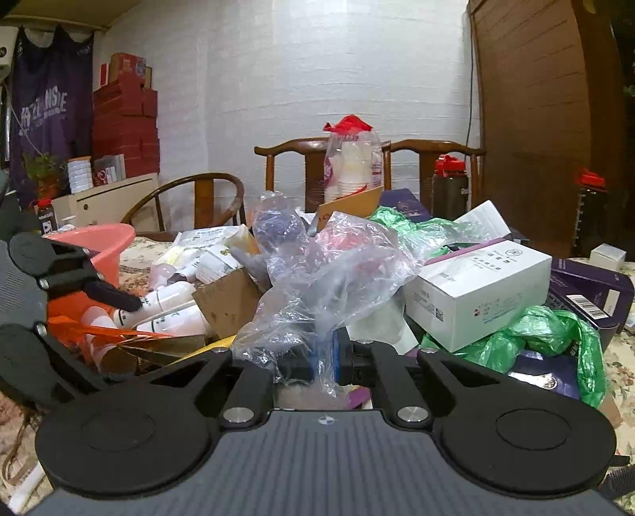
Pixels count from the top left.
1. Which is nearer to the camera, would you say: the spot at [412, 121] or the spot at [525, 153]?
the spot at [525, 153]
2. The spot at [154, 114] and the spot at [292, 149]: which one is nearer to the camera?
the spot at [292, 149]
3. Out of the white carton at [480, 290] and the spot at [236, 67], which is closer in?
the white carton at [480, 290]
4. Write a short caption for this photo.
Cluttered table of packaging and plastic bags
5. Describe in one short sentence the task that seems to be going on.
A gripper seems to be sorting or clearing a messy pile of packaging.
6. How far does the green bag at [528, 337] lie from the point of view of this shot?
0.17 m
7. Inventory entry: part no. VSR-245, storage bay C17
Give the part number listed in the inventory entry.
VSR-245
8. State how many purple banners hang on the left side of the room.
One
